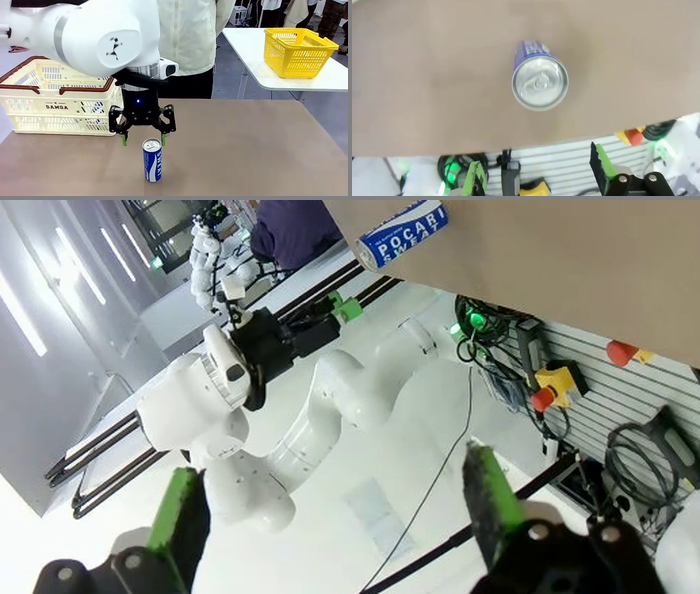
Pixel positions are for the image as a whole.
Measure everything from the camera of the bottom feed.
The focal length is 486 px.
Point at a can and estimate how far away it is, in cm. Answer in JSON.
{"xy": [404, 233], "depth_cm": 66.1}
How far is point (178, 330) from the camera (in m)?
6.277
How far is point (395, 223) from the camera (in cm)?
66.3
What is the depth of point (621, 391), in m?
0.759
